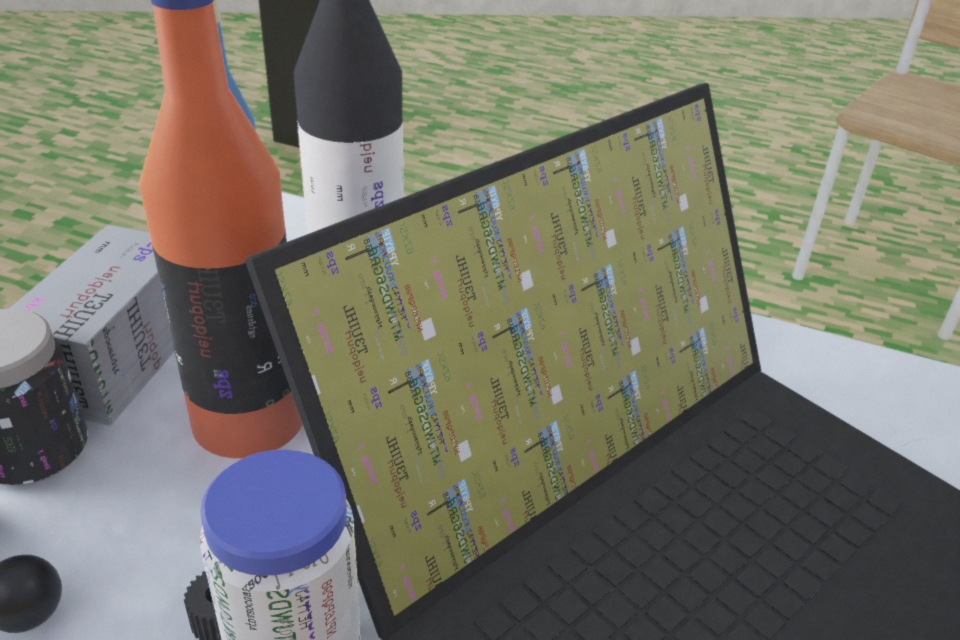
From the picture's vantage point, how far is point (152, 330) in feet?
2.05

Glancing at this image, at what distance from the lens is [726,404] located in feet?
2.05

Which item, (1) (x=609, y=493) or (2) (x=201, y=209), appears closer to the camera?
(2) (x=201, y=209)

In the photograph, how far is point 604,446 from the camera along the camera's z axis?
1.830 ft

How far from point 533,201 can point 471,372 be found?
10.5 cm

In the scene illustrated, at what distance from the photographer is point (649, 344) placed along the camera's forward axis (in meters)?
0.58

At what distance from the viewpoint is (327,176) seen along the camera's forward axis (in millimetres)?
636

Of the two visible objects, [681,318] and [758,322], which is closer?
[681,318]

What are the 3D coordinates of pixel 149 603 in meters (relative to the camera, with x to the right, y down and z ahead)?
(-0.183, 0.157, 0.490)

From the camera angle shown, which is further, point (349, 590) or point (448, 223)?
point (448, 223)

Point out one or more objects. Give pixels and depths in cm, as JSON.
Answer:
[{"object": "laptop", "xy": [591, 413], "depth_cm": 54.8}, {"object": "jar", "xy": [281, 550], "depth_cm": 36.5}]

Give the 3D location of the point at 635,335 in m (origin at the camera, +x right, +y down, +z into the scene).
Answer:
(0.100, 0.010, 0.568)

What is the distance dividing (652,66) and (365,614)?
3.34m

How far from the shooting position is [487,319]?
492 mm

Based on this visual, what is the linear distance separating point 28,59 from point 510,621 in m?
3.49

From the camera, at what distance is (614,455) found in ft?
1.85

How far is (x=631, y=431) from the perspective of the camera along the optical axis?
572 mm

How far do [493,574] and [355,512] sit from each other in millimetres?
100
